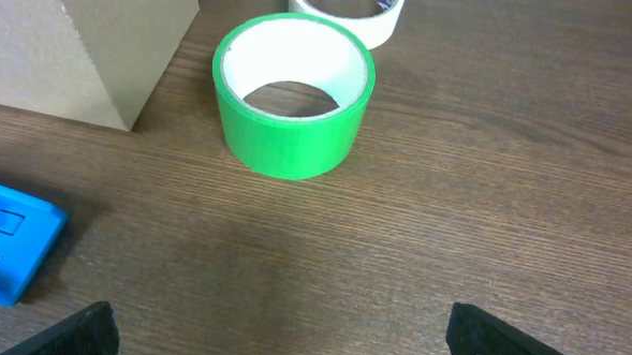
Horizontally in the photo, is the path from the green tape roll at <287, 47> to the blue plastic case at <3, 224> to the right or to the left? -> left
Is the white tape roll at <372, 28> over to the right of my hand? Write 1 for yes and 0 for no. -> 1
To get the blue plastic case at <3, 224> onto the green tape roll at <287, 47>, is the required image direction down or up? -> up
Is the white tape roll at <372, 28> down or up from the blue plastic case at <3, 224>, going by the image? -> up
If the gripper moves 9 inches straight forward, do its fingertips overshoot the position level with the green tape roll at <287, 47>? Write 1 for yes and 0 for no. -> 1
